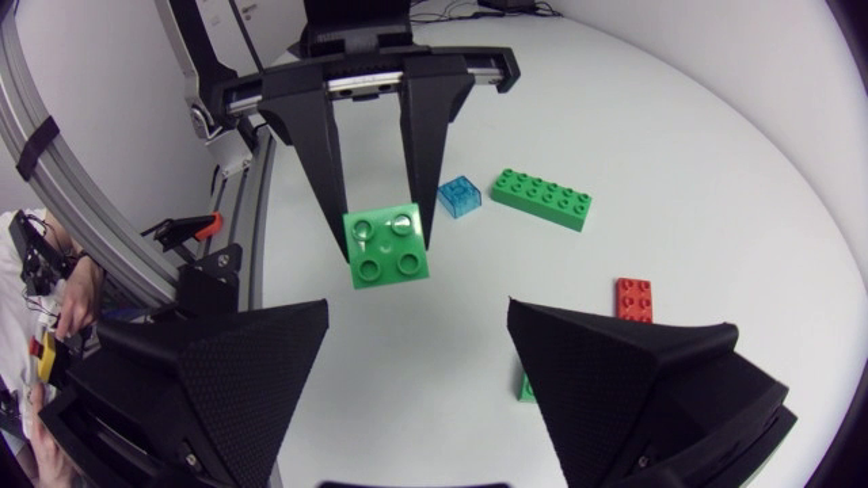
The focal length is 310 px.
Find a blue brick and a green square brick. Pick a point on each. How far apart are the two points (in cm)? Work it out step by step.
Blue brick: pixel (459, 195), depth ≈ 29.1 cm
Green square brick: pixel (522, 397), depth ≈ 17.3 cm
Offset in the image plane ≈ 14.5 cm
Depth offset = 29.1 − 17.3 = 11.8 cm
Straight-line distance = √(offset in the image plane² + depth offset²) = √(14.5² + 11.8²) = 18.7 cm
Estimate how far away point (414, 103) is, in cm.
12.3
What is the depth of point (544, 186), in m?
0.279
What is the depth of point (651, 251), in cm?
22.9
